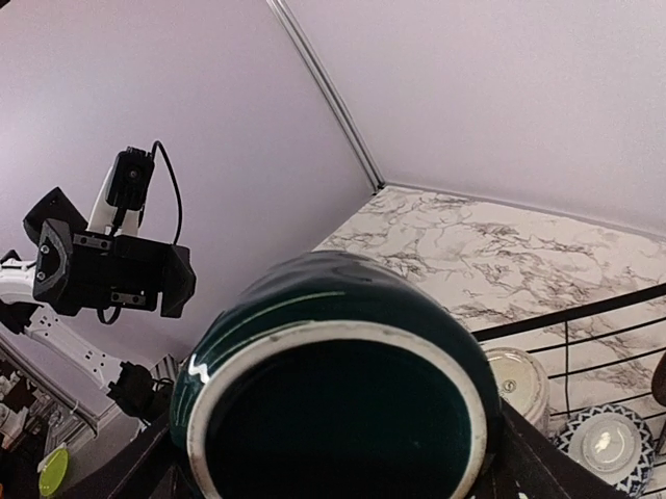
Which is nearer to us in this shot, point <197, 165> or point <370, 486>?
point <370, 486>
How far from point <486, 436> is point <370, 486>, in cm?
3.2
Would point <203, 113> be farther from the viewpoint than point <361, 314>?
Yes
